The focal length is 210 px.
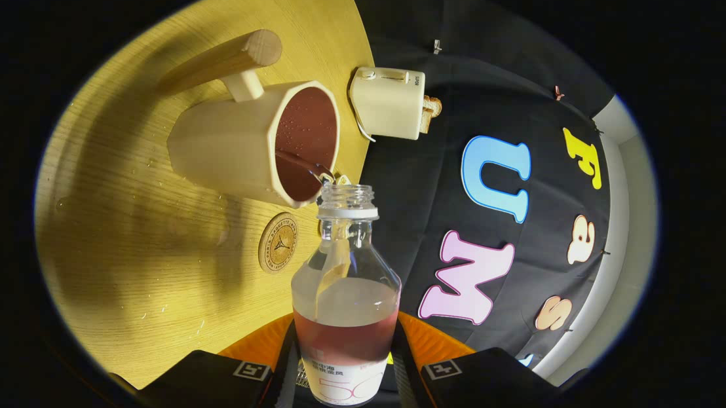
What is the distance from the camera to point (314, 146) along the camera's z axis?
0.485ft

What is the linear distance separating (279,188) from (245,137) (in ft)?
0.104

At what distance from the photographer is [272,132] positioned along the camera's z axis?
0.256 feet

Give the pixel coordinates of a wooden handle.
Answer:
(232, 57)

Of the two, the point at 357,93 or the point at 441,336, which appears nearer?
the point at 441,336

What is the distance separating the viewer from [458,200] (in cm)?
65.5

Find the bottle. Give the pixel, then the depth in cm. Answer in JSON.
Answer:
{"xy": [345, 300], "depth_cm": 8.9}

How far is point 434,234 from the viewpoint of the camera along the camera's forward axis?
2.135ft

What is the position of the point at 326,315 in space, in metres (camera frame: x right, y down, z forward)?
(-0.016, 0.059, 0.086)

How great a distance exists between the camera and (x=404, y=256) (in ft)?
2.143

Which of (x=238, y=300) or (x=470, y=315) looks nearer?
(x=238, y=300)

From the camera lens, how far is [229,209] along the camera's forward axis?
174mm

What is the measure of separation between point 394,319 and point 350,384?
63mm

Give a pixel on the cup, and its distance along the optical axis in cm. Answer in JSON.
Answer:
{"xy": [259, 143], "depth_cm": 8.0}

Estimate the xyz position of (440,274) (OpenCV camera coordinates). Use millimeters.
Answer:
(256, 254, 632)

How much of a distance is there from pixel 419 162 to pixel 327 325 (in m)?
0.676

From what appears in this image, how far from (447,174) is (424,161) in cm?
8.9

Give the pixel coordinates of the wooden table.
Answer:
[121,241]

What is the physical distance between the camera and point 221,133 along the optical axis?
85 mm

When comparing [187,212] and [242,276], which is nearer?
[187,212]

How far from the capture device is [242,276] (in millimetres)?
193
